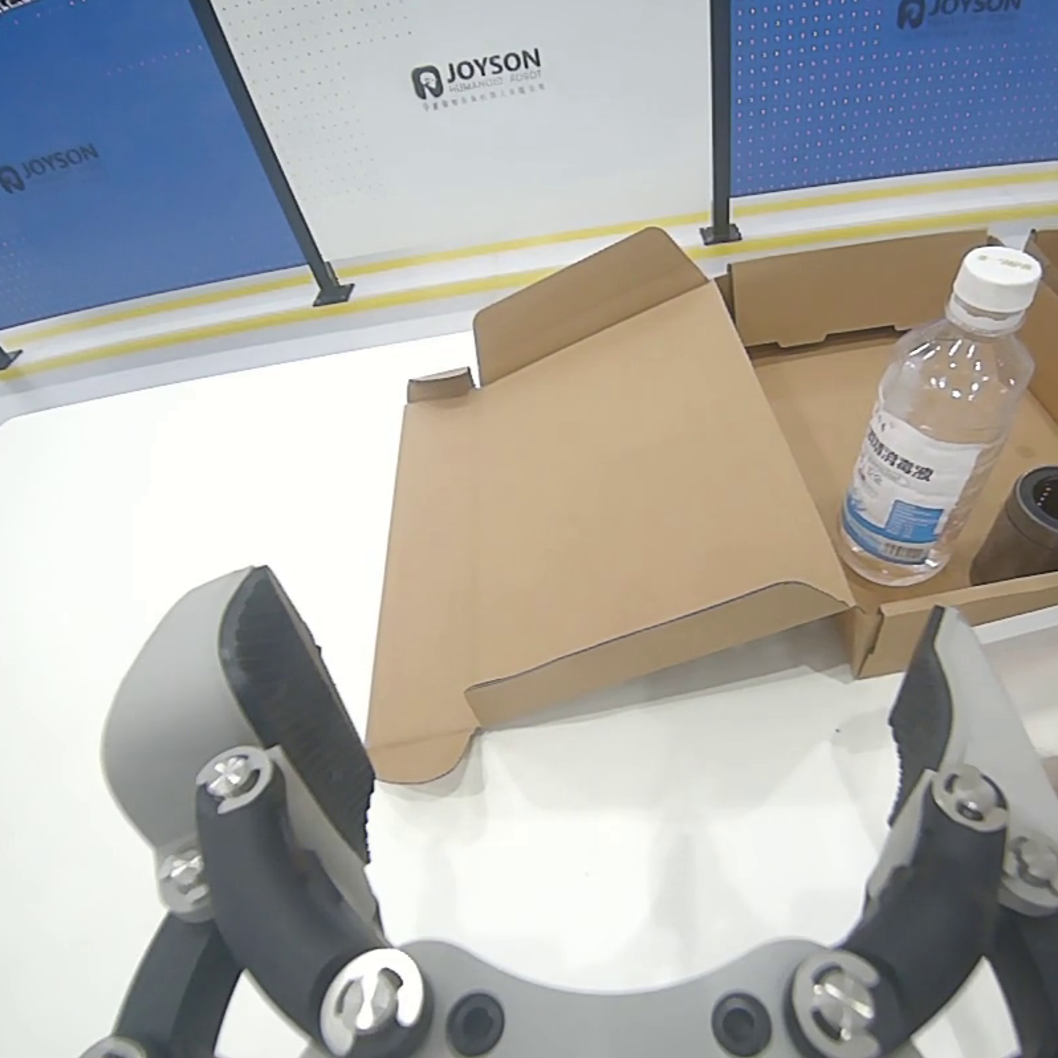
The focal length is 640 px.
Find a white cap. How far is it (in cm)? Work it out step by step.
Location: (1000, 279)
Opposite edges: (979, 328), (1010, 248)
Span in the image = sqrt((1010 - 979)^2 + (328 - 248)^2) = 86 px
True span: about 3.2 cm
Depth = focal length * true span / span in the image = 640 * 3.2 / 86 = 23.8 cm
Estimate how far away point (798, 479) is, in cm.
34.6
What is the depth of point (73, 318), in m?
2.416
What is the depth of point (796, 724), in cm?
33.6
